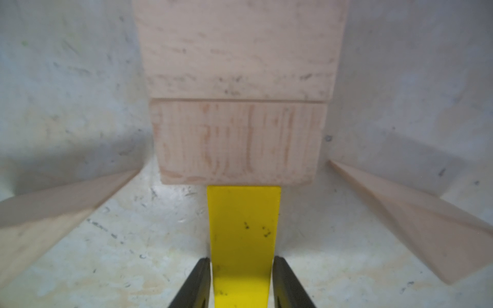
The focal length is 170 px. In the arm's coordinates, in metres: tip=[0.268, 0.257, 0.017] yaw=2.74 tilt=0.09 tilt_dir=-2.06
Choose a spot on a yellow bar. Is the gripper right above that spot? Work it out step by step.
Yellow bar: pixel (244, 208)
Going straight down, the gripper lands at: (244, 256)
Offset right in the picture ≈ -0.001 m
Offset up in the picture ≈ 0.038 m
Picture right, in the arm's axes = (cos(yaw), sin(yaw)) = (cos(2.74), sin(2.74)) = (-0.920, 0.391)
Picture up, in the arm's axes = (-sin(yaw), cos(yaw)) = (-0.391, -0.920)
Move = offset right × picture right + offset up × picture up = -0.001 × (-0.920, 0.391) + 0.038 × (-0.391, -0.920) = (-0.014, -0.035) m
Target = tip + move = (0.268, 0.257) + (-0.014, -0.035) = (0.254, 0.222) m
Length of the move = √((-0.014)² + (-0.035)²) = 0.038 m
Lined up (within 0.02 m)? 0.038 ≥ 0.02, so no
